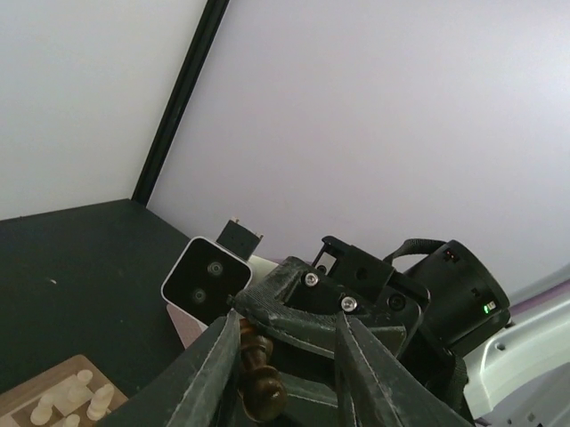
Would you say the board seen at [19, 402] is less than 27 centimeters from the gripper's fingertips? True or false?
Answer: false
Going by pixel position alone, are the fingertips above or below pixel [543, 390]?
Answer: above
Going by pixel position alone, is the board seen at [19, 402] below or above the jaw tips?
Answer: below
